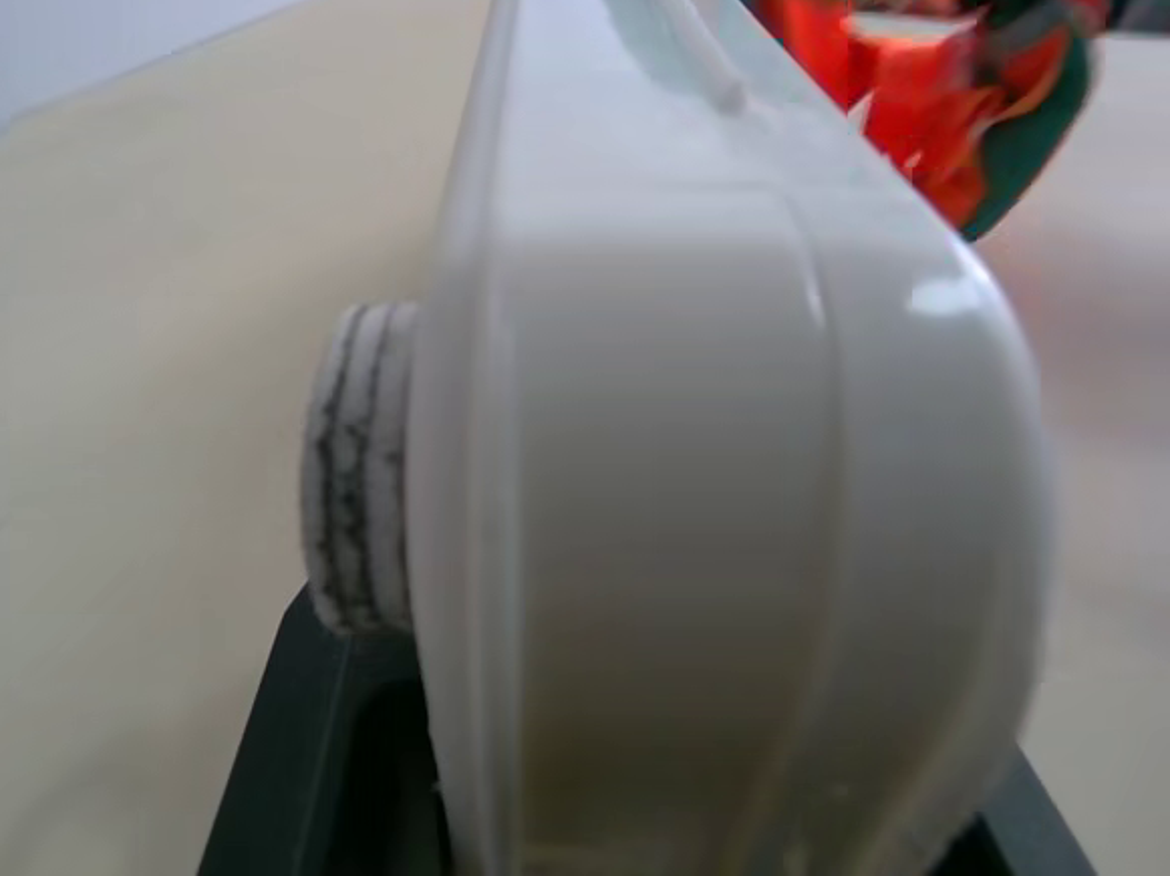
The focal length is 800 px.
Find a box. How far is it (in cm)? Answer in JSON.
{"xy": [727, 431], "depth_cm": 5.5}
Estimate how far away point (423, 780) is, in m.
0.066
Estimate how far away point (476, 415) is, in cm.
5.7
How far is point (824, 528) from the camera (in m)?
0.056
